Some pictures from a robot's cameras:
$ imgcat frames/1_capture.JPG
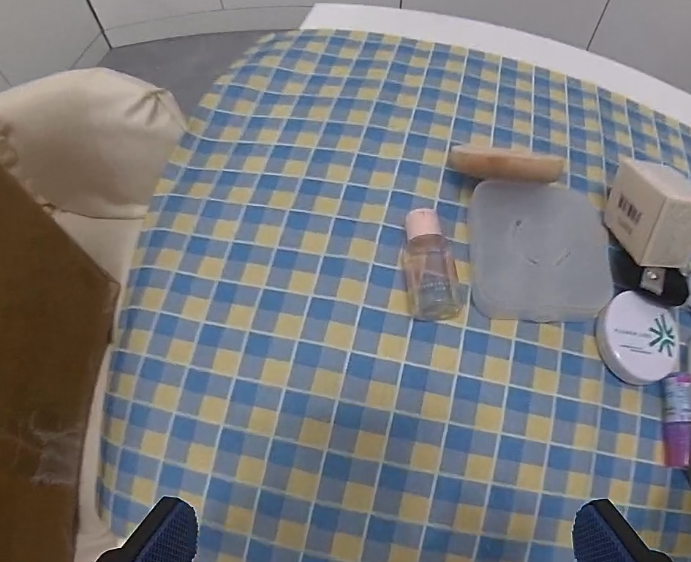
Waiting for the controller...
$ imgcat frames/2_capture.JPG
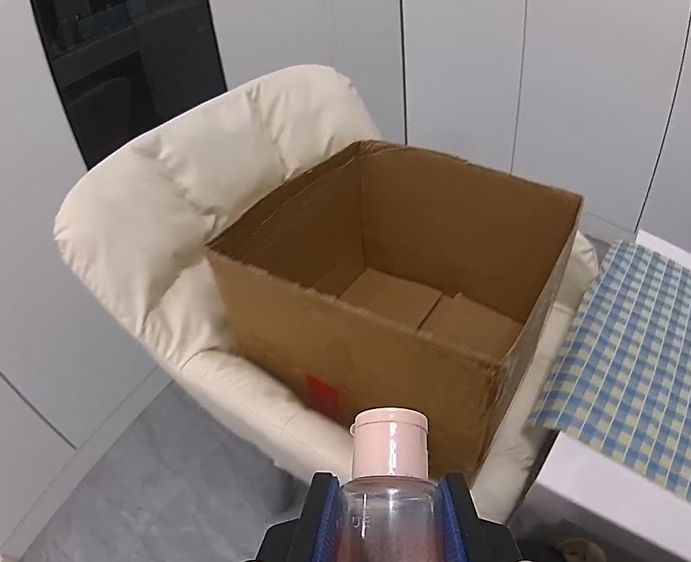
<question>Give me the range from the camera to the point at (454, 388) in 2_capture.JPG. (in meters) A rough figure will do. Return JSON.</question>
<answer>{"estimate_m": 0.32}</answer>
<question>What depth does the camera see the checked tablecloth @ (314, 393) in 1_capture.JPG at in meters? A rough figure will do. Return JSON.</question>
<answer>{"estimate_m": 0.24}</answer>
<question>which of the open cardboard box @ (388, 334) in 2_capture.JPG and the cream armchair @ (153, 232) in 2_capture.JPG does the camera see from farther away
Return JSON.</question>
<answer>{"estimate": "cream armchair"}</answer>
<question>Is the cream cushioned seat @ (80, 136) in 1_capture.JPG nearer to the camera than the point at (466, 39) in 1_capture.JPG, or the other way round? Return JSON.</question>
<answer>{"estimate": "cream cushioned seat @ (80, 136) in 1_capture.JPG"}</answer>
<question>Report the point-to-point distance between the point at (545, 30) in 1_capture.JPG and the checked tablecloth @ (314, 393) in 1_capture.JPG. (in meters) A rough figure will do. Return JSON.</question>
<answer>{"estimate_m": 1.09}</answer>
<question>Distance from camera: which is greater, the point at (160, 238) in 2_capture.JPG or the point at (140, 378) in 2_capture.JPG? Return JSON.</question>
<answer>{"estimate": "point at (140, 378) in 2_capture.JPG"}</answer>
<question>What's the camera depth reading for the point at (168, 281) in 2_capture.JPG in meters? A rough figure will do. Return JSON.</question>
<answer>{"estimate_m": 0.50}</answer>
